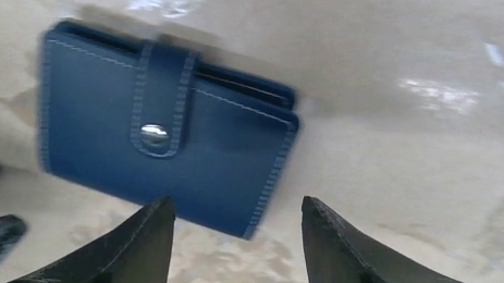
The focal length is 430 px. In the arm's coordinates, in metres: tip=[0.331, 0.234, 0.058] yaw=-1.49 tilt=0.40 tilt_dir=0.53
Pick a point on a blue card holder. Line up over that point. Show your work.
Blue card holder: at (146, 122)
Where the gripper would land: (248, 168)
Error right in the picture ≈ -0.040 m
Error up in the picture ≈ 0.019 m
Picture right, in the arm's axes = (cos(yaw), sin(yaw)) = (cos(-1.49), sin(-1.49)) = (0.081, -0.997)
Picture up, in the arm's axes = (-sin(yaw), cos(yaw)) = (0.997, 0.081)
Move = error right × picture right + error up × picture up = -0.040 × (0.081, -0.997) + 0.019 × (0.997, 0.081) = (0.016, 0.041) m
Goal = tip + move = (0.331, 0.234) + (0.016, 0.041) = (0.347, 0.275) m
Length of the move = √(0.016² + 0.041²) = 0.044 m
Lined up before the move (within 0.02 m)? 0.044 ≥ 0.02, so no
